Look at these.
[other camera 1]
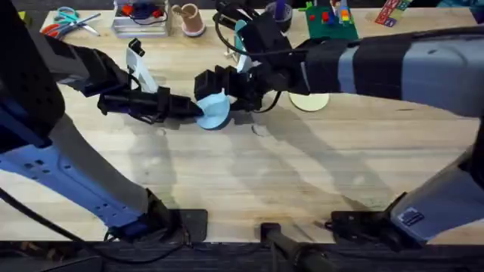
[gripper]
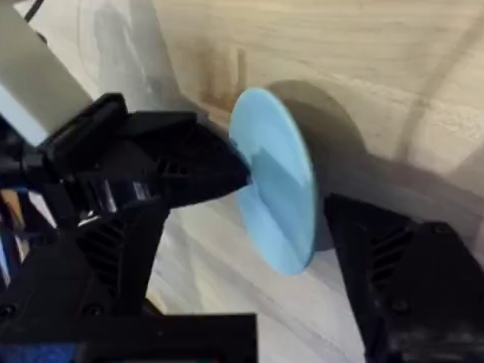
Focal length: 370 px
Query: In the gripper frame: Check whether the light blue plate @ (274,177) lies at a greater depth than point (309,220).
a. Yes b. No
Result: a
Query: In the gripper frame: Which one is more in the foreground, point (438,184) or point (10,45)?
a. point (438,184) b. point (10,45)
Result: a
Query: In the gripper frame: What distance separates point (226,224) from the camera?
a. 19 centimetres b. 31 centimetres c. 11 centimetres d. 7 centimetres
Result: b
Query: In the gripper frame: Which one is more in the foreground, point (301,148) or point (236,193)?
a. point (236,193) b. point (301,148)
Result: b
